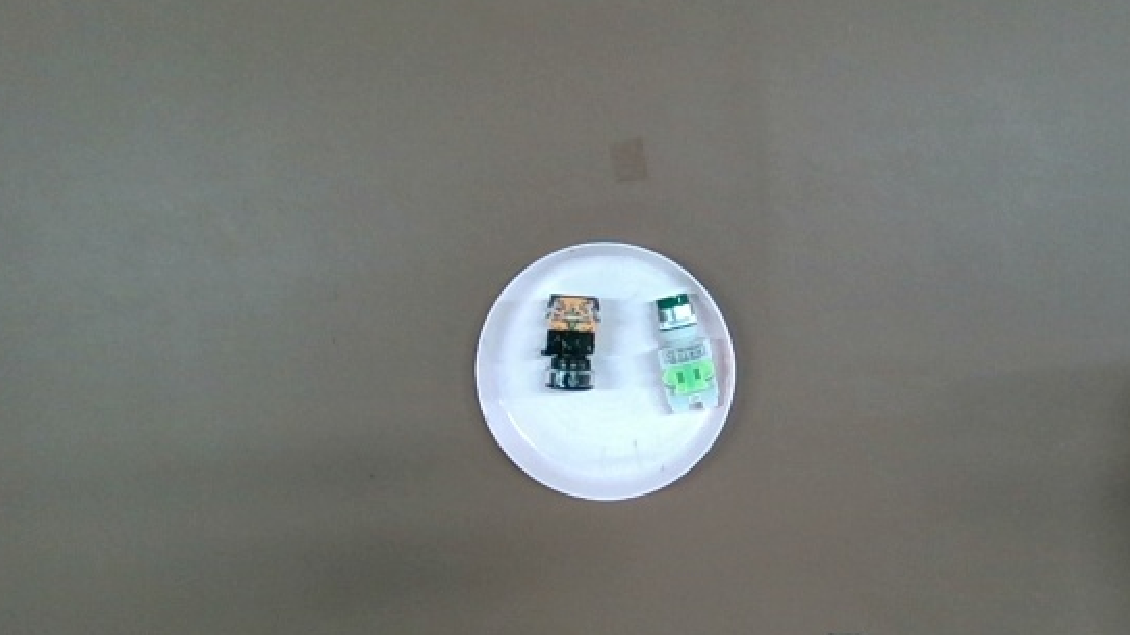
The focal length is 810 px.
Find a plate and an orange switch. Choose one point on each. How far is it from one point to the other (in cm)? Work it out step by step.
Plate: at (596, 473), depth ≈ 59.5 cm
Orange switch: at (571, 346), depth ≈ 56.7 cm
Offset in the image plane ≈ 9.5 cm
Depth offset = 59.5 − 56.7 = 2.8 cm
Distance = √(offset in the image plane² + depth offset²) = √(9.5² + 2.8²) = 9.9 cm
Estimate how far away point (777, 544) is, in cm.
60.0
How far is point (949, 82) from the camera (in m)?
0.568
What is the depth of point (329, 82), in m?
0.574
